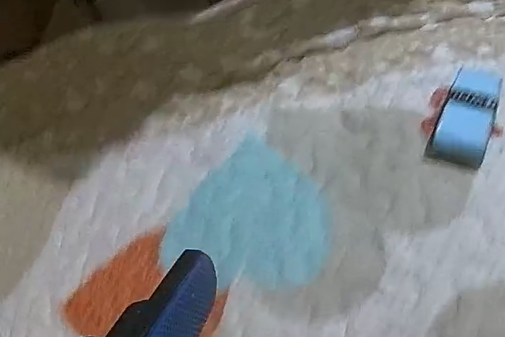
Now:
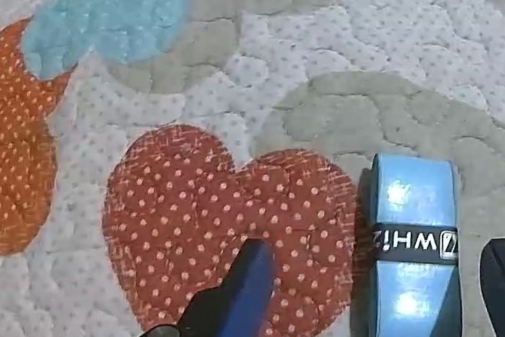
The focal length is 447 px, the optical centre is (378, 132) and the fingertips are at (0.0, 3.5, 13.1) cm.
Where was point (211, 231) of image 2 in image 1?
out of view
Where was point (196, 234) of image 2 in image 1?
out of view
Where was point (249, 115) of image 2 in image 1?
[409, 334]
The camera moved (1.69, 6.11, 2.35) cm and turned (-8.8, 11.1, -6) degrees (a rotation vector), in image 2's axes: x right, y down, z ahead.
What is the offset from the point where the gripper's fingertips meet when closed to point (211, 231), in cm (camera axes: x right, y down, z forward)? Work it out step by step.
In image 1: out of view, so can't triangulate
Estimated depth ≈ 13.4 cm
Right of the camera ≈ -5.3 cm
Down from the camera ≈ 3.2 cm
Offset = (right, down, depth) - fingertips = (-5.3, 3.2, 13.4) - (0.0, 3.5, 13.1) = (-5.3, -0.3, 0.3) cm
Is that point where the fingertips would close? no
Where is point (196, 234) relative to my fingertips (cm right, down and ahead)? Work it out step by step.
In image 1: out of view, so can't triangulate
Estimated depth ≈ 13.3 cm
Right of the camera ≈ -5.9 cm
Down from the camera ≈ 3.3 cm
Offset = (right, down, depth) - fingertips = (-5.9, 3.3, 13.3) - (0.0, 3.5, 13.1) = (-5.9, -0.2, 0.2) cm
Is that point where the fingertips would close? no
